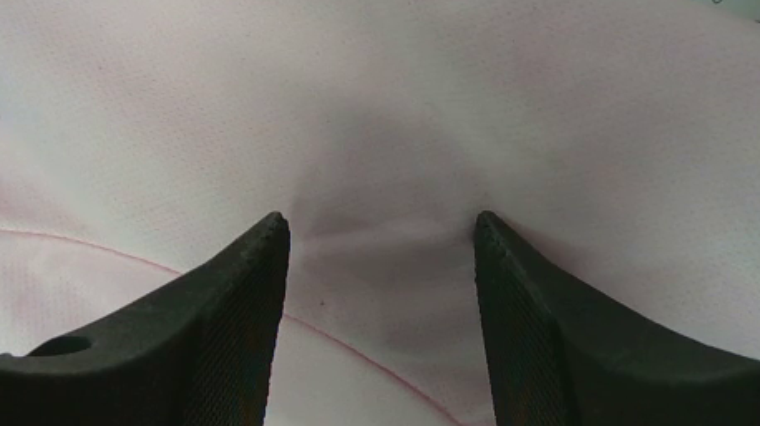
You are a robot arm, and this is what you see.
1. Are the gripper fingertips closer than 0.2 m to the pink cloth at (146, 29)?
Yes
